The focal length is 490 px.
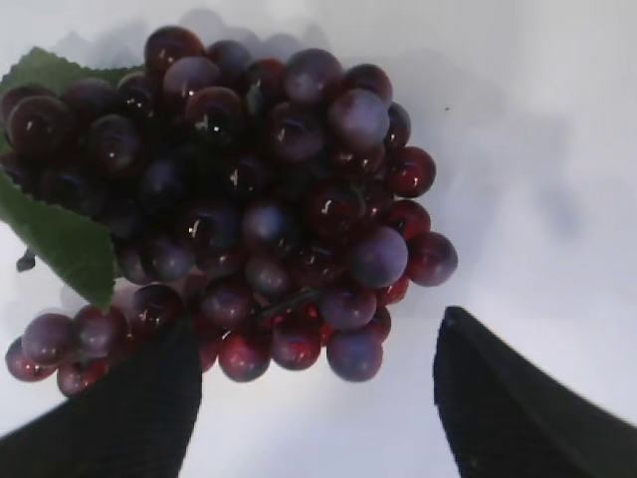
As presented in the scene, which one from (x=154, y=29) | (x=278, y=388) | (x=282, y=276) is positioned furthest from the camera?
(x=278, y=388)

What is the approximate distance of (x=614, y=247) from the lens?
203mm

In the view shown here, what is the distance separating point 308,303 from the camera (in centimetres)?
17.8

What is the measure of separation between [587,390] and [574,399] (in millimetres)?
157

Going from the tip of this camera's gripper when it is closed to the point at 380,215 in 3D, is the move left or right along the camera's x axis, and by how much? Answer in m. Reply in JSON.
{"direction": "right", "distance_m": 0.021}

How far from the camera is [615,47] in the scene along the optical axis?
192 millimetres

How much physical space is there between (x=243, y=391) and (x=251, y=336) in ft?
0.160

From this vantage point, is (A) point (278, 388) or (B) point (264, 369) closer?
(B) point (264, 369)

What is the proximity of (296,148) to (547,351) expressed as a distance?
0.477 feet

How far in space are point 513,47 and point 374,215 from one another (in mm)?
93

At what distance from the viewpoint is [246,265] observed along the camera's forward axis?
0.167 m

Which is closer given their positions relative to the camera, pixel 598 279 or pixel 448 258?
pixel 448 258

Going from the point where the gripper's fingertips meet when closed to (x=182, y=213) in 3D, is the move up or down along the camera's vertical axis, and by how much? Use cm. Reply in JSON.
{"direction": "up", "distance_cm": 2.7}

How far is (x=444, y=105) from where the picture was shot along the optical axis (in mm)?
193

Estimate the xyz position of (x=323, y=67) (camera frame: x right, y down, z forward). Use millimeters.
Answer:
(1, -45, 143)

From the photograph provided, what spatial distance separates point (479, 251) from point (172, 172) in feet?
0.410

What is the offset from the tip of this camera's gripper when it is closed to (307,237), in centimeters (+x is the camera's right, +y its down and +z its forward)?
(-0.3, -2.0, 2.6)

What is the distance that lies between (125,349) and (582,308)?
0.181 meters

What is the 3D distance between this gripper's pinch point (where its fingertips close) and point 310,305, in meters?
0.057

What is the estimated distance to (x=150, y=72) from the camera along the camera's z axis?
0.506 feet

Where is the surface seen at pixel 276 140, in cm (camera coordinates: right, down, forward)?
(-1.3, -2.3, 13.9)

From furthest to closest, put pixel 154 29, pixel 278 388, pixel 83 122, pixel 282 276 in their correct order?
pixel 278 388 → pixel 154 29 → pixel 282 276 → pixel 83 122

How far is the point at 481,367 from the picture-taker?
9.2cm

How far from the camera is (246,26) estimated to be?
187mm

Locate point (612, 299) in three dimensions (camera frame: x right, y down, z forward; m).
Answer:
(0.122, 0.033, 0.206)

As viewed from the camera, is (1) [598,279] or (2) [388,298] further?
(1) [598,279]

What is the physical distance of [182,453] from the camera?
0.343 ft
